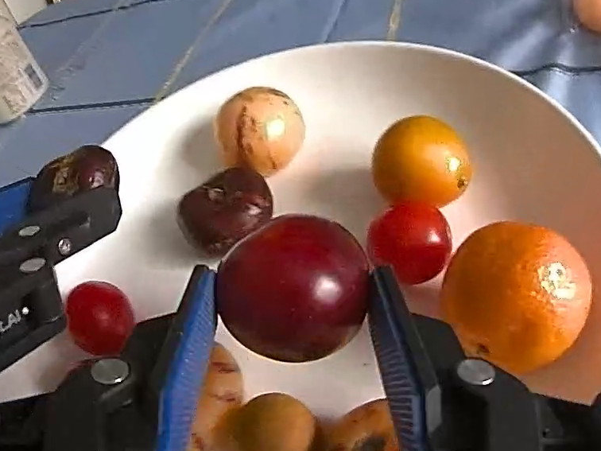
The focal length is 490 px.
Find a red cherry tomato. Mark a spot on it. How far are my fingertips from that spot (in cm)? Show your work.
Where the fingertips would meet: at (295, 293), depth ≈ 12.9 cm
Red cherry tomato: at (410, 239), depth ≈ 16.5 cm
Ahead = object depth - fingertip depth = 16.5 - 12.9 = 3.6 cm
Right of the fingertips ≈ 4.0 cm
Down from the fingertips ≈ -0.8 cm
Total distance = √(ahead² + right² + down²) = √(3.6² + 4.0² + (-0.8)²) = 5.4 cm
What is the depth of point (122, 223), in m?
0.239
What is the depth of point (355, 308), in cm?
11.5
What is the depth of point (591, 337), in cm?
12.3
